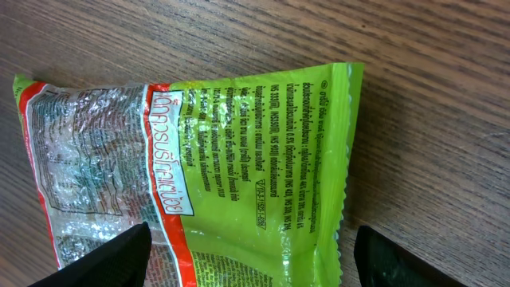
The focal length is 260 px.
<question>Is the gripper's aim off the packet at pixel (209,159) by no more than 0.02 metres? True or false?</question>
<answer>false</answer>
